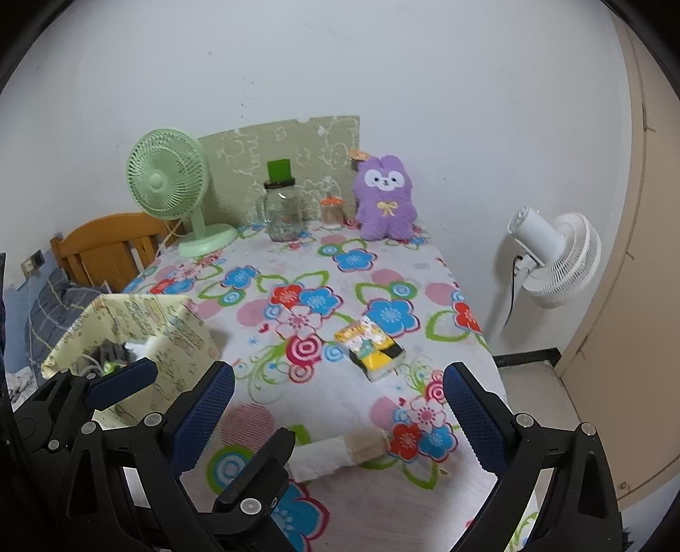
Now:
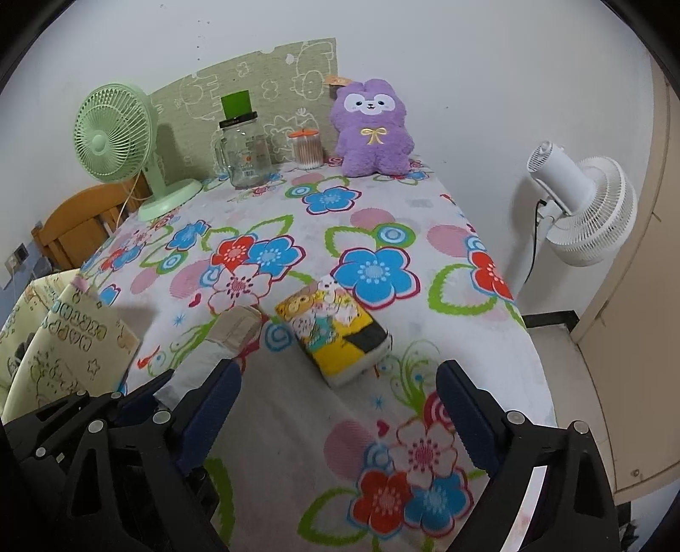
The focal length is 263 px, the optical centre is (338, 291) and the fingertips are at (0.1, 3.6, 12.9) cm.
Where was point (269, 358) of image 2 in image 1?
[330, 365]
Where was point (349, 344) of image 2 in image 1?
[383, 353]
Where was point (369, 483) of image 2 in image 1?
[397, 431]
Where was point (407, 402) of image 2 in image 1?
[415, 388]
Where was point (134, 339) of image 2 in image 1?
[216, 352]
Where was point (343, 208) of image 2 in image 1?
[365, 268]
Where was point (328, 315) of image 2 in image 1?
[369, 338]
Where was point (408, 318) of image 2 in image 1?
[413, 343]
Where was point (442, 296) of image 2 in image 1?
[434, 330]
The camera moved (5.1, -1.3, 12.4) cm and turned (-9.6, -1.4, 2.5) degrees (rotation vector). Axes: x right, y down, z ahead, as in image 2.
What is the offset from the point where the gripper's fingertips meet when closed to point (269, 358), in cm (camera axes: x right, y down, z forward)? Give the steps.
In image 1: (330, 365)
Lens distortion: small
Corrected for the turn = (330, 365) rotated by (9.6, 1.4, -2.5) degrees = (339, 319)
Disparity in x = 339 - 269 = 70 px
Pixels from centre = 339 - 338 = 1 px
Depth = (focal length * move right - pixels from centre * move ahead) / disparity = (263 * 5.1 - 1 * 12.4) / 70 = (1341.3 - 12.4) / 70 = 1328.9 / 70 = 19.0 cm
Right of the camera ≈ -5.2 cm
Down from the camera ≈ 5.1 cm
Offset = (right, down, depth) - fingertips = (-5.2, 5.1, 19.0) - (0.1, 3.6, 12.9) = (-5.3, 1.5, 6.1) cm
Is that point where the fingertips would close? no
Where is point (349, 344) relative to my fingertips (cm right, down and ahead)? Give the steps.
In image 1: (383, 353)
Lens distortion: too large to triangulate
Estimated depth ≈ 15.6 cm
Right of the camera = (x - centre x) * depth / focal length = (349 - 338) * 15.6 / 263 = 0.7 cm
Down from the camera = (y - centre y) * depth / focal length = (344 - 291) * 15.6 / 263 = 3.1 cm
Offset = (right, down, depth) - fingertips = (0.7, 3.1, 15.6) - (0.1, 3.6, 12.9) = (0.6, -0.5, 2.7) cm
Is that point where the fingertips would close? no
